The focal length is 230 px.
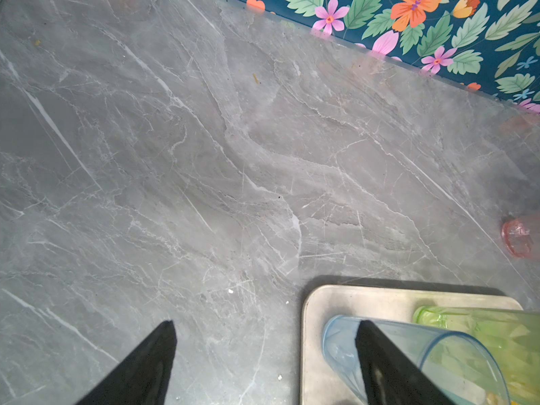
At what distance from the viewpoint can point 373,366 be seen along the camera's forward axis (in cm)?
8.1

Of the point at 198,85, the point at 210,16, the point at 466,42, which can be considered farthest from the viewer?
the point at 466,42

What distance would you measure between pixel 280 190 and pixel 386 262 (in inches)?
7.24

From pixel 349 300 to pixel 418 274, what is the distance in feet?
0.42

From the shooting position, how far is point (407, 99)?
0.43 m

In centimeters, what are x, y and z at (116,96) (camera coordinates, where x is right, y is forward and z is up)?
(-18.8, 27.8, 12.1)

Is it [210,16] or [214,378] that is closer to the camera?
[214,378]

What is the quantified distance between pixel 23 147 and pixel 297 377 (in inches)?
14.93

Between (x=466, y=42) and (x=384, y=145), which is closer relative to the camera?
(x=384, y=145)

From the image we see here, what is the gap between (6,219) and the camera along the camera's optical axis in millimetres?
220

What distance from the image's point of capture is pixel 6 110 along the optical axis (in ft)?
0.80

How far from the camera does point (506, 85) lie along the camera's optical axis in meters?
0.51

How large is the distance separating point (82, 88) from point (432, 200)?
1.716ft

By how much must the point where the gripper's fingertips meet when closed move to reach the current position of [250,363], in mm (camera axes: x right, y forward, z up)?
(-20, 156, -114)

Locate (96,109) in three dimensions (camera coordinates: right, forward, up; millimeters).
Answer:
(-205, 268, 103)

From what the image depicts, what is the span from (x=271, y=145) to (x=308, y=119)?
0.255 feet

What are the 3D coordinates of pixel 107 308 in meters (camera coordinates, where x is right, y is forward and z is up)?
(-0.162, 0.226, -0.099)

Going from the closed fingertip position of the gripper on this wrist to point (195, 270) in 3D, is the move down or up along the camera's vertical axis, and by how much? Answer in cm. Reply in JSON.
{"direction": "down", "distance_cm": 2.0}

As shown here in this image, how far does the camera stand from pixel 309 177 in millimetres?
327

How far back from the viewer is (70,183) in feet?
0.80

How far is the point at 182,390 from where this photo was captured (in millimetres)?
227

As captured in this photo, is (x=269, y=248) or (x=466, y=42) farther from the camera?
(x=466, y=42)

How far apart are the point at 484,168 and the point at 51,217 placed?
0.68 metres

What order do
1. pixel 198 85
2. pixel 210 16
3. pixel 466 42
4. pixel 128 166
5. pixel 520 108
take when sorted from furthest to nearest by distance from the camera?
1. pixel 520 108
2. pixel 466 42
3. pixel 210 16
4. pixel 198 85
5. pixel 128 166

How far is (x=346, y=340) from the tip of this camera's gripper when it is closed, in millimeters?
178

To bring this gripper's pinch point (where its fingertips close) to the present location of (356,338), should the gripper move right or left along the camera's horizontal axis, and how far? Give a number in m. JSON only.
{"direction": "right", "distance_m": 0.038}

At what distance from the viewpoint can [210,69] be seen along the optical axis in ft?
1.07
